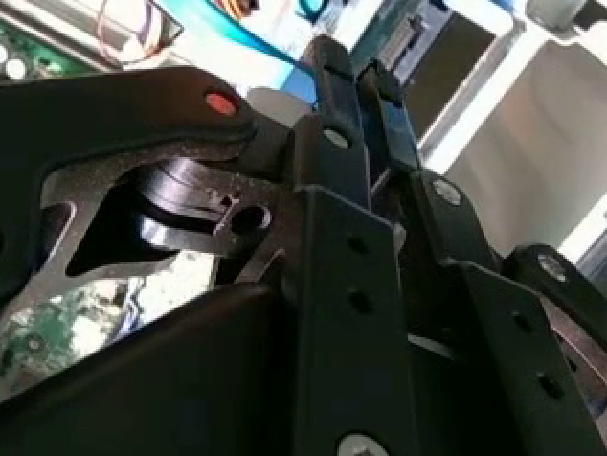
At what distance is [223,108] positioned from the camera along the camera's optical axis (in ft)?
0.38

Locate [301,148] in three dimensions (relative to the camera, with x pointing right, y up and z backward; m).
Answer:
(0.000, 0.012, -0.117)

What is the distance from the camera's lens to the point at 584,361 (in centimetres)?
11.5

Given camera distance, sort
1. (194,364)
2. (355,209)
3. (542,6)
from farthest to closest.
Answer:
(542,6) > (355,209) > (194,364)

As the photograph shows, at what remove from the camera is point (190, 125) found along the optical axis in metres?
0.10

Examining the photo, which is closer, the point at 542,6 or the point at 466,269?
the point at 466,269

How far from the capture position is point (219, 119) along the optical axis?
0.365ft

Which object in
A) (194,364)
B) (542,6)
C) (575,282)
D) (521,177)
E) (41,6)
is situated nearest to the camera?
(194,364)

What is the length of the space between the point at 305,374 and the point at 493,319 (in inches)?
1.26

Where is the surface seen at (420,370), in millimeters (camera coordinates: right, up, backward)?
(14, -17, -92)

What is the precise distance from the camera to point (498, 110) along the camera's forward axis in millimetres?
327

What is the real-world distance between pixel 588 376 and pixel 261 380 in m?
0.06

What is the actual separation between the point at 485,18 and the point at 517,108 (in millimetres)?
142

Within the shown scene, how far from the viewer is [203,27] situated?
17.5cm

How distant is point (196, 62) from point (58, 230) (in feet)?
0.84

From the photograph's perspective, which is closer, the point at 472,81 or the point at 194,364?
the point at 194,364

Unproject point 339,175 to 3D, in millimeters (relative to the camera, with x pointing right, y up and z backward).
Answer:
(5, 8, -113)

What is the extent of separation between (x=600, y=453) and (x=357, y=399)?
29 millimetres

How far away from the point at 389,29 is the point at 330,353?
13.1 centimetres

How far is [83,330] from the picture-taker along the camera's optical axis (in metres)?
0.41

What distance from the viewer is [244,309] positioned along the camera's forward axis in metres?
0.09

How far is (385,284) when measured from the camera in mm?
90

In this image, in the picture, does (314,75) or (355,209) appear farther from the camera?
(314,75)
